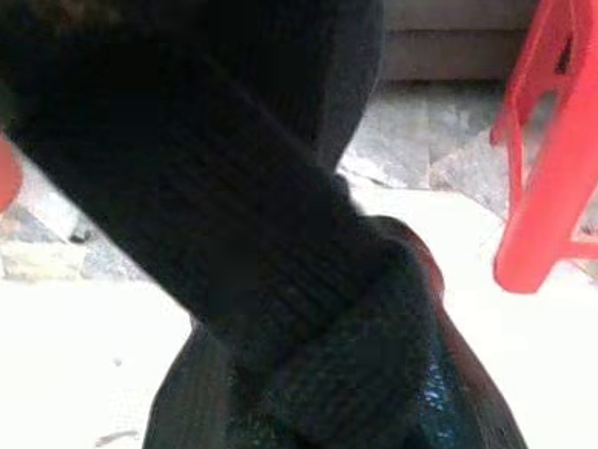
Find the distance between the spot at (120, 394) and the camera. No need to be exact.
Around 90 cm.
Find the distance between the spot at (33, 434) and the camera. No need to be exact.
Around 88 cm.
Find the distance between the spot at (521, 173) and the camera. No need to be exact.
Around 97 cm.
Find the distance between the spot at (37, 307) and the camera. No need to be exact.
Around 100 cm.
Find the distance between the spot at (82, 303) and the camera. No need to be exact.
Around 100 cm.
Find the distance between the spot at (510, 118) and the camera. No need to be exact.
Around 100 cm.
